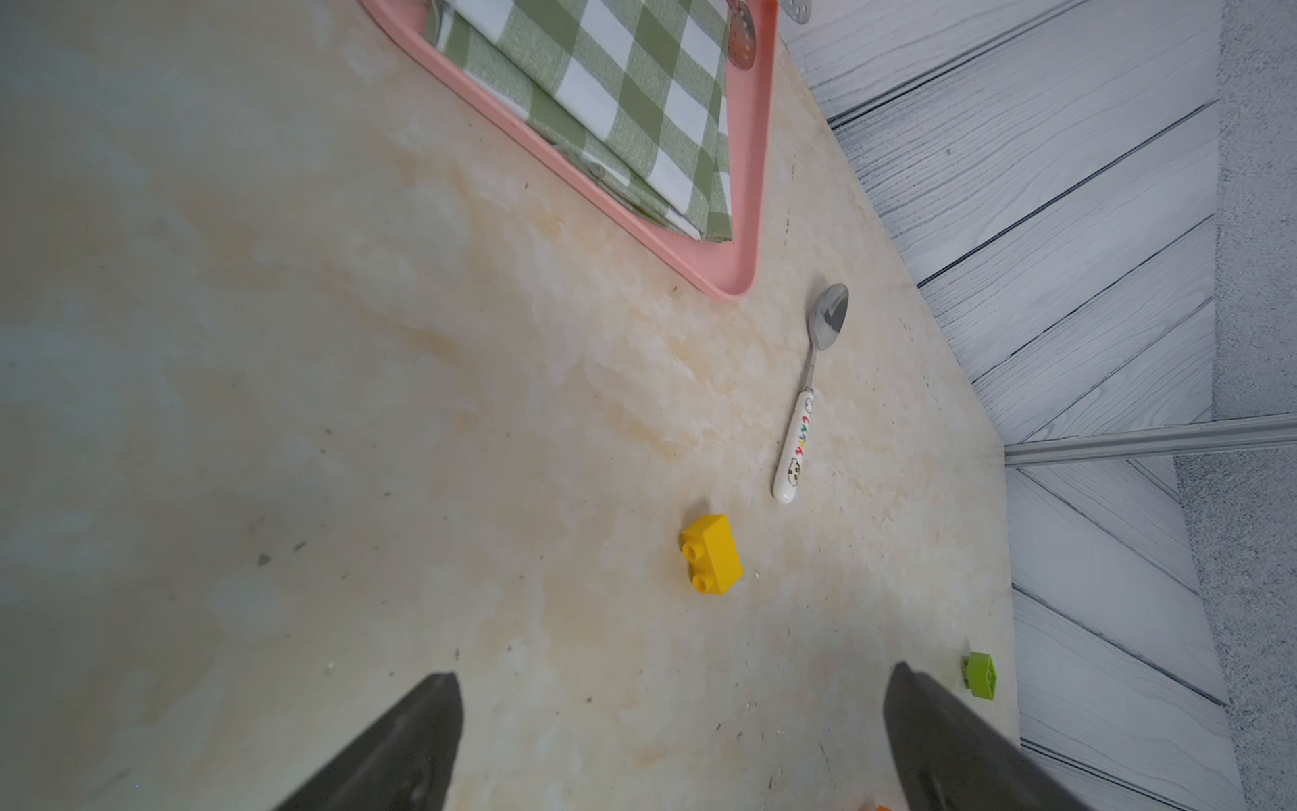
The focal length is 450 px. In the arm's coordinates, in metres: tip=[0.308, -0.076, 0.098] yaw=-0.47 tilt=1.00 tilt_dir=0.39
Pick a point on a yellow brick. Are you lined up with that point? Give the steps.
Yellow brick: pixel (711, 555)
Where the gripper would land if lowered straight down: (482, 631)
Gap right in the image ≈ 0.102 m
Gap up in the image ≈ 0.022 m
Image right, in the arm's axes = (cos(yaw), sin(yaw)) = (cos(-0.47), sin(-0.47)) = (0.892, -0.453)
Image up, in the arm's axes = (-sin(yaw), cos(yaw)) = (0.453, 0.892)
Move = gap right * image right + gap up * image up = 0.102 * (0.892, -0.453) + 0.022 * (0.453, 0.892) = (0.101, -0.027) m
Goal = tip + move = (0.308, -0.076) + (0.101, -0.027) = (0.409, -0.103) m
Distance to move = sqrt(0.101^2 + (-0.027)^2) = 0.105 m
Lined up (within 0.02 m)? 0.105 >= 0.02, so no
